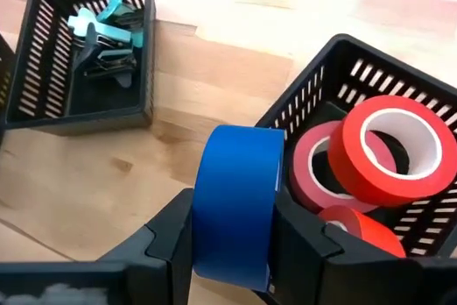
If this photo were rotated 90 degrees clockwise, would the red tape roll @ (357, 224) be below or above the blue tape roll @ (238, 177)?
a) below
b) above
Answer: a
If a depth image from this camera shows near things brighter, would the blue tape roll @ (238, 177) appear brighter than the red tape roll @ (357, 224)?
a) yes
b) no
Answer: a
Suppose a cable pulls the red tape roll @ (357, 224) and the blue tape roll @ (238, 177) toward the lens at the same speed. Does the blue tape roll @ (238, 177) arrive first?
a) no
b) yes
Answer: b
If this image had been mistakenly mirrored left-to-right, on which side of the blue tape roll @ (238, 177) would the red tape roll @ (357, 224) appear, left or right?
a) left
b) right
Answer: a
